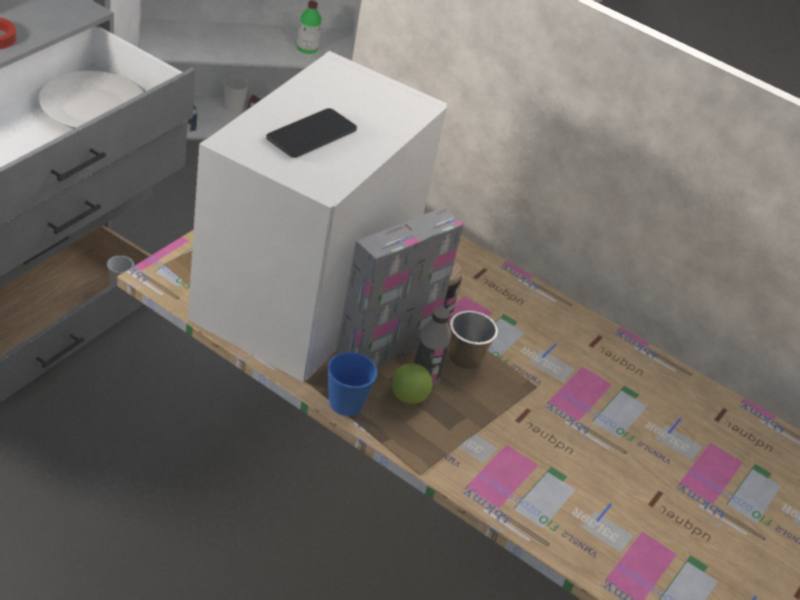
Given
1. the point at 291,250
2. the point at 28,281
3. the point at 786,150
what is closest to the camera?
the point at 291,250

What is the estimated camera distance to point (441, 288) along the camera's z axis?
2272 mm

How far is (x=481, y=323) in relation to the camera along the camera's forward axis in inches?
92.19

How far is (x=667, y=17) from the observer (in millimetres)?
5021

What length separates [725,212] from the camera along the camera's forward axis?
7.679ft

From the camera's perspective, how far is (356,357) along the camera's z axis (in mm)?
2193

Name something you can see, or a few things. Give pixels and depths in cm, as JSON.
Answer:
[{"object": "phone", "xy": [311, 132], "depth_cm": 210.9}]

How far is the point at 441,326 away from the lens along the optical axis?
2196mm

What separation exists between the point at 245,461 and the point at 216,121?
1.404 metres

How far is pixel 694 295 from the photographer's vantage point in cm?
247.3

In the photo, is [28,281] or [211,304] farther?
[28,281]

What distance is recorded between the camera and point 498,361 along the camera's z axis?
7.749 feet

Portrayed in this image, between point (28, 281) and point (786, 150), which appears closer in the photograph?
point (786, 150)

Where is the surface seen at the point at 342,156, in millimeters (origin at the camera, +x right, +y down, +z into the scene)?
(-97, -242, 2086)

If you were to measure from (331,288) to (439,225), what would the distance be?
0.220m

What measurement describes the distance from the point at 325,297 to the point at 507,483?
1.475ft

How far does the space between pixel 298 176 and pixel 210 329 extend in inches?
16.24

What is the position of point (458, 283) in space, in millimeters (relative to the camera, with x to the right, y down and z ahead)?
(112, -32, 2378)
